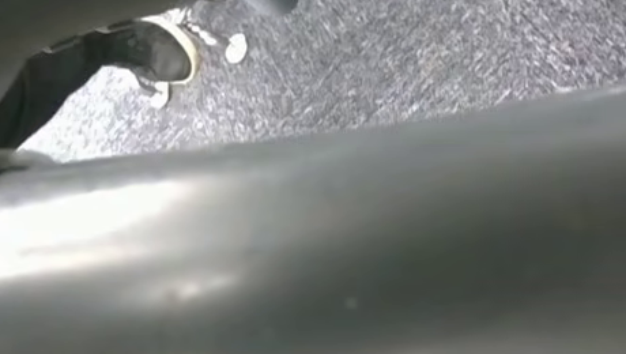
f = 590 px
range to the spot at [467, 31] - 36.7 cm
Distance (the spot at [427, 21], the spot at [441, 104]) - 5.8 cm
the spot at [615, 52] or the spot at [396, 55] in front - the spot at [615, 52]
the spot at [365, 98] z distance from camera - 39.8 cm
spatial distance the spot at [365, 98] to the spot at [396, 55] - 3.6 cm
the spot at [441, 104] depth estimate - 37.2 cm
